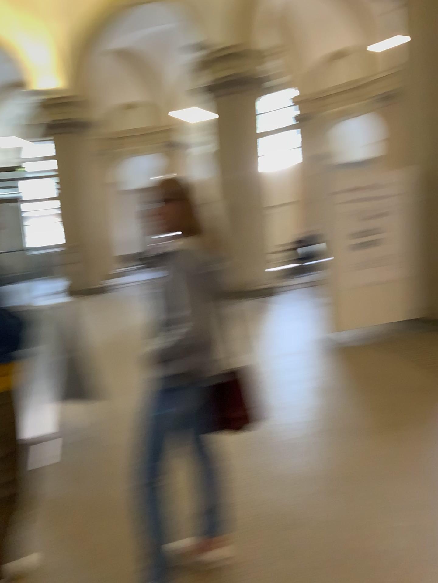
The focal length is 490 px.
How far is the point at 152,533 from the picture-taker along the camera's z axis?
186cm

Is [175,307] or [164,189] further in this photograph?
[164,189]

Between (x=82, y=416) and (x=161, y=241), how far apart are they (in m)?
2.63

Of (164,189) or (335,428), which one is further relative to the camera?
(335,428)

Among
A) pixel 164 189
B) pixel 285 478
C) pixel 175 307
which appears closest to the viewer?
pixel 175 307

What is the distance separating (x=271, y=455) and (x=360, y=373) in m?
1.74

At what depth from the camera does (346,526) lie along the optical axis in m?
2.30

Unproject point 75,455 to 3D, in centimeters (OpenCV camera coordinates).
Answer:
(-97, 111, 327)

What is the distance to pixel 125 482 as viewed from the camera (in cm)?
192

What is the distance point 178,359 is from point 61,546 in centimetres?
124

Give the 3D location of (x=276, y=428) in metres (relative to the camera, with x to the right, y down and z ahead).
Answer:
(0.40, 0.99, 3.48)

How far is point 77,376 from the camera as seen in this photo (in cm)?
420

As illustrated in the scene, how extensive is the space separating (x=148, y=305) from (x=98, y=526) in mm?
1381

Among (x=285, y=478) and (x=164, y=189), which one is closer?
(x=164, y=189)

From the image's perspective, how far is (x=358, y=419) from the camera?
3.49 m

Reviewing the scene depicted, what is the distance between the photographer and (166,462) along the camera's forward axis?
303 cm

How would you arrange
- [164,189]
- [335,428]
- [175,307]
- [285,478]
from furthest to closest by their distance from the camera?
1. [335,428]
2. [285,478]
3. [164,189]
4. [175,307]

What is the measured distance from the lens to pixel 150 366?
1.78 meters

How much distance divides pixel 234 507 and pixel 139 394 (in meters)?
1.07

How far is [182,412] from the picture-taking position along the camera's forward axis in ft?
6.40

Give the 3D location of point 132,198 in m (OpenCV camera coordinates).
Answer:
(-0.35, -0.36, 1.94)

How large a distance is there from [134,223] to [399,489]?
1.95 meters

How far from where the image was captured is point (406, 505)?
242 cm
